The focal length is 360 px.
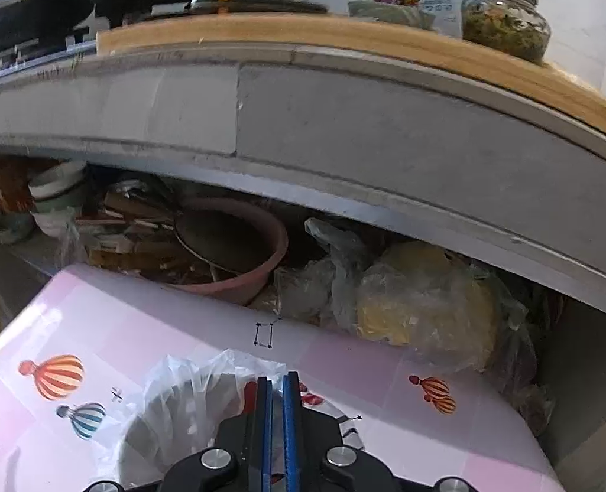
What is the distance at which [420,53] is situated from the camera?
0.506 ft

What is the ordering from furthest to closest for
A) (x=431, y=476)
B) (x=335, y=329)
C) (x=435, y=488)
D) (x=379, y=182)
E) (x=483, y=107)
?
(x=335, y=329), (x=431, y=476), (x=379, y=182), (x=483, y=107), (x=435, y=488)

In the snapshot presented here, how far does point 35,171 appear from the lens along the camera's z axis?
839 mm

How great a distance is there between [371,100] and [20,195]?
1.01 meters

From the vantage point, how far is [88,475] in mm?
235

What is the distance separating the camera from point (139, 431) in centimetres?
13.9

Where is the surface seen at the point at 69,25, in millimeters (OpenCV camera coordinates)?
(-486, -514, 567)

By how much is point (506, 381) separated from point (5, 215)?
1144 mm

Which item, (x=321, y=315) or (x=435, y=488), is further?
(x=321, y=315)

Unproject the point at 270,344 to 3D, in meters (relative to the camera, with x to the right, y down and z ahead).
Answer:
(-0.034, 0.104, 0.376)

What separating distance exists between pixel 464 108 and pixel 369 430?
28.6 cm

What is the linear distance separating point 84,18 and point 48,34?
11.4 centimetres

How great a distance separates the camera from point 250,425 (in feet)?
0.28

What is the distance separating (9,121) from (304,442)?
1.383 ft

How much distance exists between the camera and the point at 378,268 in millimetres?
413

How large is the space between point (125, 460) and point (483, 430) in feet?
1.12

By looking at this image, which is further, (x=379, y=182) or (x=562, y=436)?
(x=562, y=436)

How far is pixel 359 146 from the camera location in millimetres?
179

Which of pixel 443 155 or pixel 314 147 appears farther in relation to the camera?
pixel 314 147

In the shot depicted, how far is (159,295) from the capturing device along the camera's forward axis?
1.375 feet

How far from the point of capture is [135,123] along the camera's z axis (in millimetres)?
225

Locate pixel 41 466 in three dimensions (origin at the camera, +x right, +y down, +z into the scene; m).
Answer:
(-0.246, 0.200, 0.228)

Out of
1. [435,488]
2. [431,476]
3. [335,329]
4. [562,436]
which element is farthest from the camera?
[335,329]
